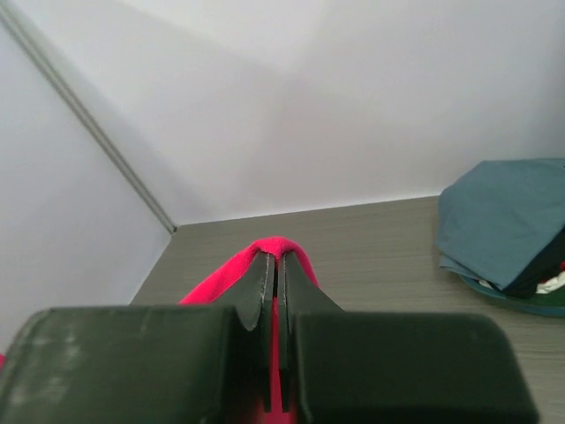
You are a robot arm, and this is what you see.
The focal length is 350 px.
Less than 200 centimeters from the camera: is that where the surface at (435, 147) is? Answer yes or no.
Yes.
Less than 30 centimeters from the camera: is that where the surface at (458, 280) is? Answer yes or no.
No.
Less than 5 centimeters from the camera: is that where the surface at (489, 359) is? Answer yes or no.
Yes.
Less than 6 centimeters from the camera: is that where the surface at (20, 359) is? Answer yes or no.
Yes.
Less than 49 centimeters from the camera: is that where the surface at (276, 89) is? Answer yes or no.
No.
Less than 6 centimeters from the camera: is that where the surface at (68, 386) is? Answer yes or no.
Yes.
